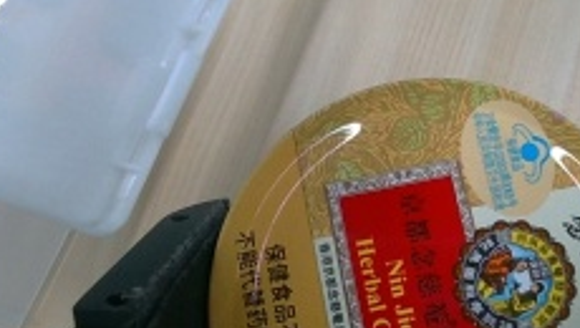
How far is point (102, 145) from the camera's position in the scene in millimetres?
121

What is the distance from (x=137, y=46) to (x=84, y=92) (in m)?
0.016

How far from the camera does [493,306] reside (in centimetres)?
7.3

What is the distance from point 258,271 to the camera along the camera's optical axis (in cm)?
8.0

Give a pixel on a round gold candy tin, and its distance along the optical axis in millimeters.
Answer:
(440, 301), 74 millimeters

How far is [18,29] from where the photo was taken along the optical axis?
4.46 inches

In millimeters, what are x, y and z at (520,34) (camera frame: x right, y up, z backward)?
(79, 45, -180)

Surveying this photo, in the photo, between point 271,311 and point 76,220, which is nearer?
point 271,311

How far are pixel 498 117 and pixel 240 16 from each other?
13.4cm

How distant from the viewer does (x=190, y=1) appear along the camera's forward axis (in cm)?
13.7

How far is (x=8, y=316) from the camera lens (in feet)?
0.566

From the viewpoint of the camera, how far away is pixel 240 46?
19.2 centimetres

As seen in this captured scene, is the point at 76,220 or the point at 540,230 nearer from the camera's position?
the point at 540,230

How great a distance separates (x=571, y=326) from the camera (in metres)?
0.070

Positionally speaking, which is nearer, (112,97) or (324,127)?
(324,127)

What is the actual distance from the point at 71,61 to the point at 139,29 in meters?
0.017

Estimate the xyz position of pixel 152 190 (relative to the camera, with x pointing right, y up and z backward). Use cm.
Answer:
(-4.2, -0.9, -18.0)
